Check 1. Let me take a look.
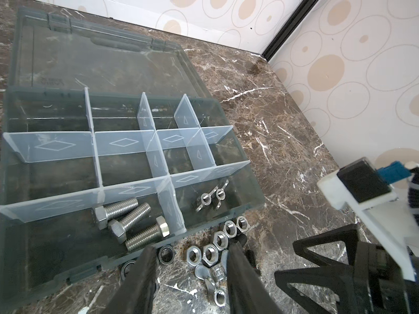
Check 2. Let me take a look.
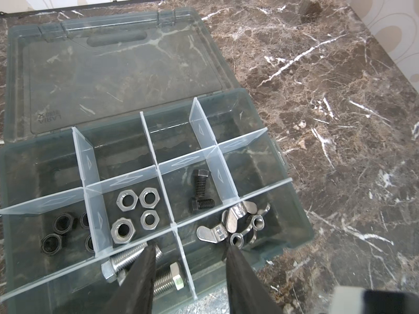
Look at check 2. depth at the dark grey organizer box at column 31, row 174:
213 mm
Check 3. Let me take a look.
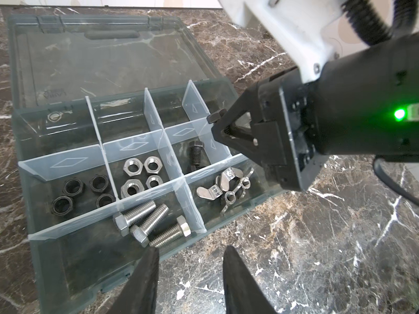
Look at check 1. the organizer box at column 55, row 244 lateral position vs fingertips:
Left: 140 mm
